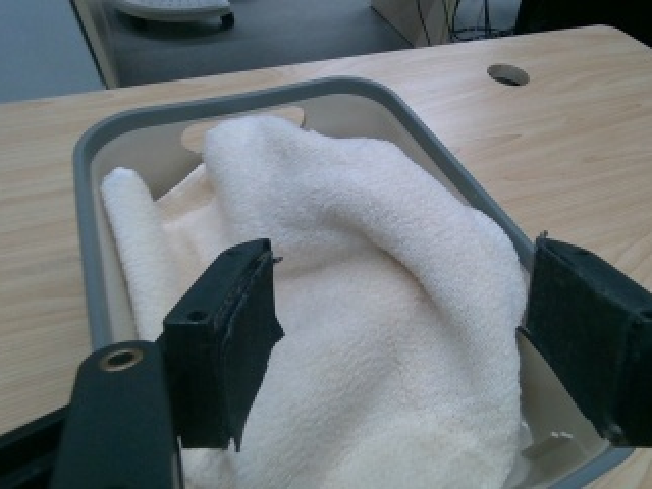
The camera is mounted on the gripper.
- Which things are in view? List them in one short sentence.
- In view are a towel, a plastic bin, a table, black gripper jaws and some cables in the background.
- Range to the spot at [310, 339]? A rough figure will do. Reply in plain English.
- Seen from the camera, the spot at [310, 339] lies at a depth of 185 millimetres.
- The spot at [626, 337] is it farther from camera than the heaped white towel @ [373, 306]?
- No.
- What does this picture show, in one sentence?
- A robot gripper's two dark jaws are held over a rimmed plastic bin with a fluffy cream-white towel in it, on a wooden table.
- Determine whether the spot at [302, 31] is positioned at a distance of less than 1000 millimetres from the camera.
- No.
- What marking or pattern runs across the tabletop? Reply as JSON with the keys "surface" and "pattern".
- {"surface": "tabletop", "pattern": "wood grain"}
